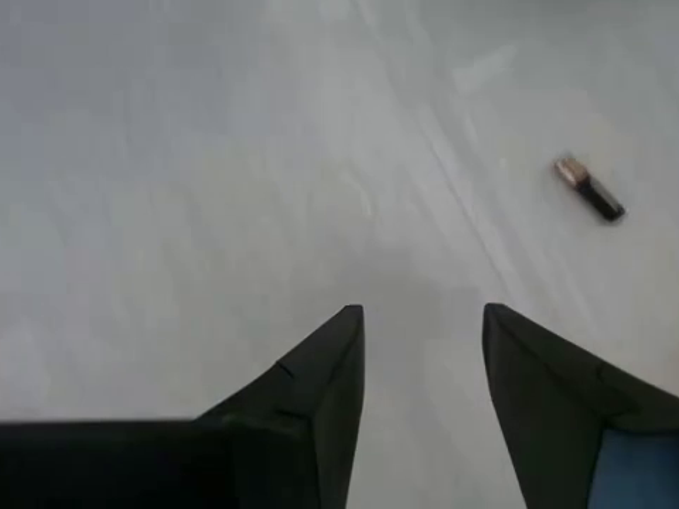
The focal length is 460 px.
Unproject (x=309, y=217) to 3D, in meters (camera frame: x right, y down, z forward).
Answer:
(-0.015, -0.020, 0.244)

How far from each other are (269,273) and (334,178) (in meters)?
0.06

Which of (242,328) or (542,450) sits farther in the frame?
(242,328)

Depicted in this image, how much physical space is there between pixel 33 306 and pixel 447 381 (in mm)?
222

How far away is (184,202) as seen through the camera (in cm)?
25.0

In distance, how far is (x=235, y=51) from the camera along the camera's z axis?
25.1 centimetres

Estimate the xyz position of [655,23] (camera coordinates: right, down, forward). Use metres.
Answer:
(0.172, -0.126, 0.231)

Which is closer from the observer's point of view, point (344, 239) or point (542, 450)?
point (542, 450)

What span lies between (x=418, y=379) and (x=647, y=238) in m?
0.14

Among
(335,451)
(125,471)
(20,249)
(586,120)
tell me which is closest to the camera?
(125,471)

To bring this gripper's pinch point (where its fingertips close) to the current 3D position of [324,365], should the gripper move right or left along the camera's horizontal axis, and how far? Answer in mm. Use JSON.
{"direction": "left", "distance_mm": 23}

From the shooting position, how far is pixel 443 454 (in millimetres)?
231

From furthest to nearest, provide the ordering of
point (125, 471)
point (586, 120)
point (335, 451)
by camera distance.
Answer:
point (586, 120) > point (335, 451) > point (125, 471)

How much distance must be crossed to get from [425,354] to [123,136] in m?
0.20

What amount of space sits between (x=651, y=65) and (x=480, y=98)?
9.5 centimetres

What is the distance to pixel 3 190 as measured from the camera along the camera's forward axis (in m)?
0.26

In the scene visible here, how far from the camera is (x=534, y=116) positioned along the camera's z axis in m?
0.23

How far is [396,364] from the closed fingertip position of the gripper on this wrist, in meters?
0.13

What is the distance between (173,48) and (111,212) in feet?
0.31

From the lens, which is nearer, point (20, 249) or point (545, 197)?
point (545, 197)

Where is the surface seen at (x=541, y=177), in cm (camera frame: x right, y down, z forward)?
(10.7, -4.1, 23.3)

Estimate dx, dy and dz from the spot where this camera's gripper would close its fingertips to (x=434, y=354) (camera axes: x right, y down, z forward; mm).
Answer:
(29, 34, 126)

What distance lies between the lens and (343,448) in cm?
7.7

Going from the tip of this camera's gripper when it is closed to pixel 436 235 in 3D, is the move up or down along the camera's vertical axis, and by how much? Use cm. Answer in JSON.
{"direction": "up", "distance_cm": 2.8}

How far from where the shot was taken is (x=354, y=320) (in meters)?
0.10

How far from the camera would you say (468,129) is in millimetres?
238

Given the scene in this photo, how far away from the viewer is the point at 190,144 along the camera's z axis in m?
0.25
